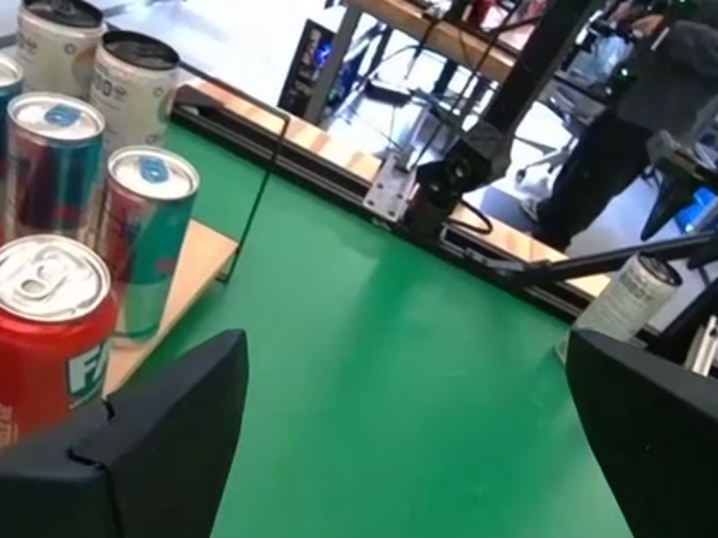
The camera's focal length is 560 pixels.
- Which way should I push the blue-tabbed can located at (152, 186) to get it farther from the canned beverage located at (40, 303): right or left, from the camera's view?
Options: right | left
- right
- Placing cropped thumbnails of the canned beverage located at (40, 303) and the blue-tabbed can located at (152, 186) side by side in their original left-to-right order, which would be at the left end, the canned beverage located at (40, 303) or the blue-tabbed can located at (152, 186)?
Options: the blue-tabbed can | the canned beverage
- the canned beverage
